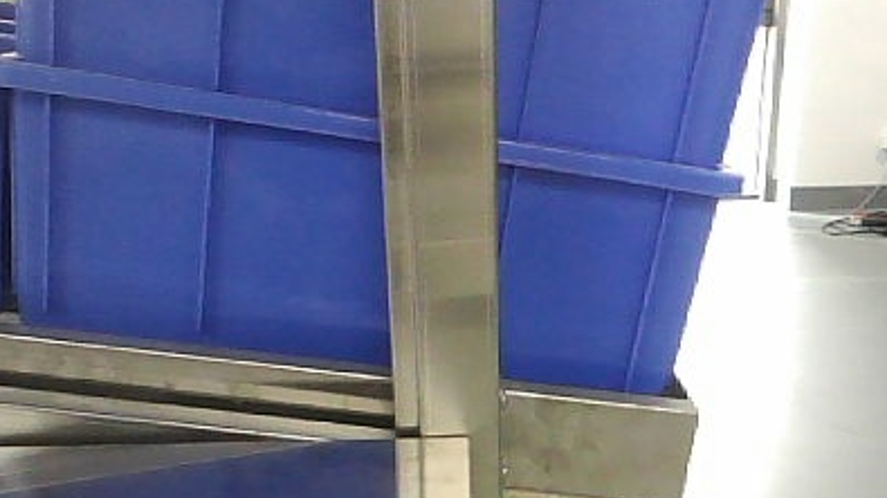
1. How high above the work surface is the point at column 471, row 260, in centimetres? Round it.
11
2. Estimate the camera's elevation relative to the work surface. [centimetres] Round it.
24
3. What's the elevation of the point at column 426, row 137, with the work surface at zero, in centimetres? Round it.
17
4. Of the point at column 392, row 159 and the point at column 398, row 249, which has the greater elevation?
point at column 392, row 159
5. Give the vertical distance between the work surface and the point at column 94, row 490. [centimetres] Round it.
0
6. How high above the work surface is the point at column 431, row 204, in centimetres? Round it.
14
